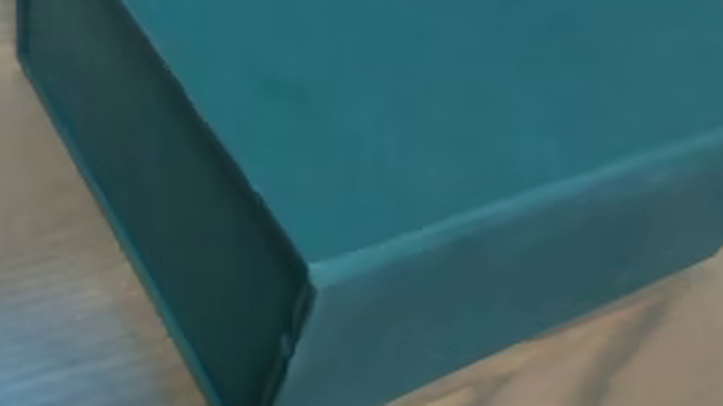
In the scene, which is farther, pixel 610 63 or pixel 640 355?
pixel 640 355

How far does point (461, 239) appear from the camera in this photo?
0.679ft

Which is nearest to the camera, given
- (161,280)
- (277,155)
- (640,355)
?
(277,155)

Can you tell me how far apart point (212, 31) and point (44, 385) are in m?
0.108

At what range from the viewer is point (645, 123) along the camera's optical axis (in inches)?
9.75

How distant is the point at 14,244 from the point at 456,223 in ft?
0.466

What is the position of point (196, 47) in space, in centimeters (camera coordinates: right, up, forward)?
(-4.2, 3.9, 22.0)

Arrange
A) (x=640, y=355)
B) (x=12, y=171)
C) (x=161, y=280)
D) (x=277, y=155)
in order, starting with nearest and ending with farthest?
(x=277, y=155)
(x=161, y=280)
(x=12, y=171)
(x=640, y=355)

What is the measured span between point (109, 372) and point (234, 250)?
6.5cm

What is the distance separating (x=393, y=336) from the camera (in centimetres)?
22.6

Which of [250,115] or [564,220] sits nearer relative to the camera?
[250,115]

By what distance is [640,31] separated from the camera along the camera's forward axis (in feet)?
0.919

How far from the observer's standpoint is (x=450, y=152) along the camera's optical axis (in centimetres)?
21.7

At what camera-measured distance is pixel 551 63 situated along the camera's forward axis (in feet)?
0.836

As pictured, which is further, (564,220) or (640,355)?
(640,355)

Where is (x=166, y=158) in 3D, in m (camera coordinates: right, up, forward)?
(-0.052, 0.012, 0.230)

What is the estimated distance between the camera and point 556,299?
28.1cm

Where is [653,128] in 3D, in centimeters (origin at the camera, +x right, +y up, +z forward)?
(7.7, 2.0, 24.7)

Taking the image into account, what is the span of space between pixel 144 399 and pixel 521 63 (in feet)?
0.461

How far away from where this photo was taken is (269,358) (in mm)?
207

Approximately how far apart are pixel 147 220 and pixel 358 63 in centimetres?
7.7

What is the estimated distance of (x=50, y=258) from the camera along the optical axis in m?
0.264

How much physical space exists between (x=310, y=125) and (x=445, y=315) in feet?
0.209
